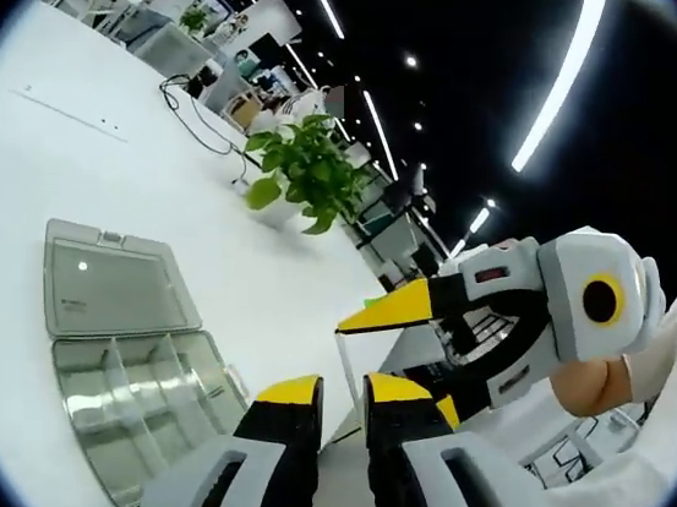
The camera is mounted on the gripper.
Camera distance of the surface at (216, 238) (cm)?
41.9 centimetres
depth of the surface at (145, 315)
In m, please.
0.183 metres
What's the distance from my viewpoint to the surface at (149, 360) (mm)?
176 millimetres
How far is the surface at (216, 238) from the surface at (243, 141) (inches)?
31.6 inches
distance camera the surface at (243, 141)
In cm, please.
102.8 centimetres
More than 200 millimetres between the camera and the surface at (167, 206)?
yep
